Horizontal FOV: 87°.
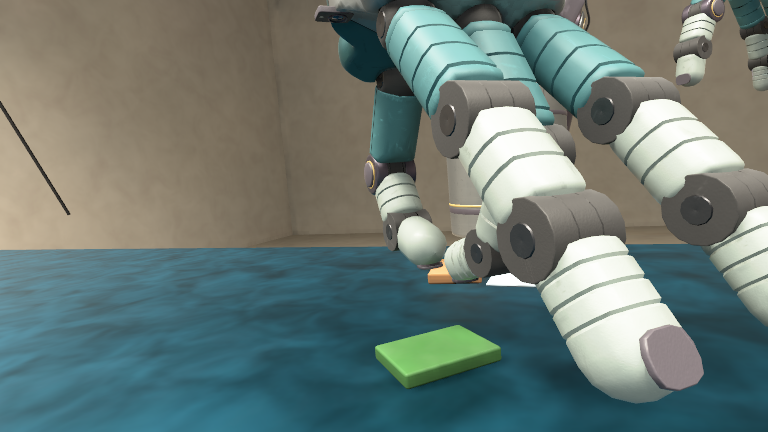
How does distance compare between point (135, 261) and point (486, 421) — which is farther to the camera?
point (135, 261)

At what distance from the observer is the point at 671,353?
3.63 inches

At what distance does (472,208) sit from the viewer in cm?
112.3

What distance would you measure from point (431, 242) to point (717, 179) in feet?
0.555

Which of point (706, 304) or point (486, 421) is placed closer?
point (486, 421)

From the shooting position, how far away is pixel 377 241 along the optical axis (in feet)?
20.863

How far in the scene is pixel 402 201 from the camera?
31.7cm

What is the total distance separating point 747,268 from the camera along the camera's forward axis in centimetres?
13.0

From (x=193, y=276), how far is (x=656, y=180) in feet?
2.049

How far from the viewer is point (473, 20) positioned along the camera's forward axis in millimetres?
199

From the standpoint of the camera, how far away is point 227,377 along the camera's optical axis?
274 millimetres

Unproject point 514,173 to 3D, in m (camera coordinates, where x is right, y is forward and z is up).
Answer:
(0.039, 0.121, 0.013)

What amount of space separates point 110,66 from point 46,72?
744 millimetres

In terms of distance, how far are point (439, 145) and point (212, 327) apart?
31.7 cm

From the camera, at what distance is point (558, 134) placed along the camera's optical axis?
17.5 centimetres

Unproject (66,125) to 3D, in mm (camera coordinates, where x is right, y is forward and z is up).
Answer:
(-3583, 4569, 1021)

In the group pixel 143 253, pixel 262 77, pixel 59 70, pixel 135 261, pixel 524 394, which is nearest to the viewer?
pixel 524 394

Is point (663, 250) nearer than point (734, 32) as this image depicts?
Yes

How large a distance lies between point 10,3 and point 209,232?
3.439 meters

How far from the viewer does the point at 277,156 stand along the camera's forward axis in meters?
7.854

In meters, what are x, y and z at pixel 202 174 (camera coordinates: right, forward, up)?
(-2.794, 6.234, 0.639)

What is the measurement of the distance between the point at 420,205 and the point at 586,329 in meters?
0.226

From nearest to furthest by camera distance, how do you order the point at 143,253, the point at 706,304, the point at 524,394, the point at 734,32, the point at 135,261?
the point at 524,394, the point at 706,304, the point at 135,261, the point at 143,253, the point at 734,32
